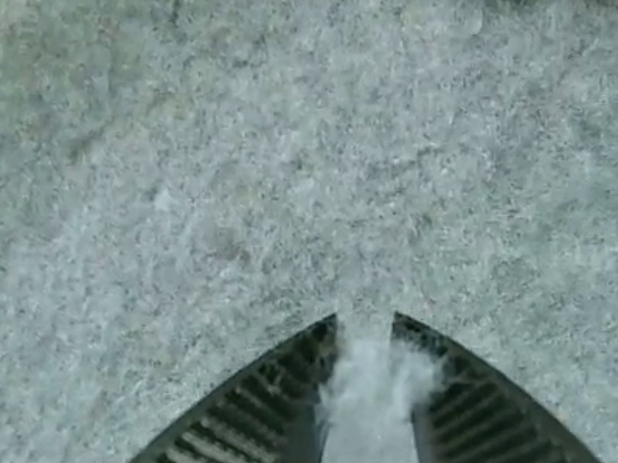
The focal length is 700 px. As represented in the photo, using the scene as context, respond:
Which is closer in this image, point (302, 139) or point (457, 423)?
point (457, 423)

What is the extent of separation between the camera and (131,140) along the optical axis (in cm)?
23.5

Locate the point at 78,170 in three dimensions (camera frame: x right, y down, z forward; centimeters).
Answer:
(-7.6, -2.0, 24.0)

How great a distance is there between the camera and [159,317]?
0.775ft

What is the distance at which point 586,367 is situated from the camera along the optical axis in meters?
0.209

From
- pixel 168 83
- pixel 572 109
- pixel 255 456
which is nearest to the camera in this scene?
pixel 255 456

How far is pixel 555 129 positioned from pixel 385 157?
2.05 inches

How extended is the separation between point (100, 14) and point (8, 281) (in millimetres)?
94

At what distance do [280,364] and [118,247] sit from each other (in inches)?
5.34

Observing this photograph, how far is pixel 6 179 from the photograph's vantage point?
0.245 m

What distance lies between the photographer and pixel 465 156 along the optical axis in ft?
0.700

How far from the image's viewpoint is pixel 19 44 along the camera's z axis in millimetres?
242

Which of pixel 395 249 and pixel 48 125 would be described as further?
pixel 48 125

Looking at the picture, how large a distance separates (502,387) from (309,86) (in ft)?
0.451

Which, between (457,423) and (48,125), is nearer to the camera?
(457,423)

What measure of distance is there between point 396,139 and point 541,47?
5.1 centimetres

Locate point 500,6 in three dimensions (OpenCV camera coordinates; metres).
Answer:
(0.058, -0.068, 0.209)

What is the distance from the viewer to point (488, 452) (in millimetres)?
97

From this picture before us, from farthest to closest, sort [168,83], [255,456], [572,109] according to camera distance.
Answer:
[168,83], [572,109], [255,456]

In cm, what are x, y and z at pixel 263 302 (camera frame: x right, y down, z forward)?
(-1.5, 2.3, 22.9)

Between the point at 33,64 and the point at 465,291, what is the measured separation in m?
0.159

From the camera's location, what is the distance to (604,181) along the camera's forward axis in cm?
20.5

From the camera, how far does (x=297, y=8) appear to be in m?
0.222
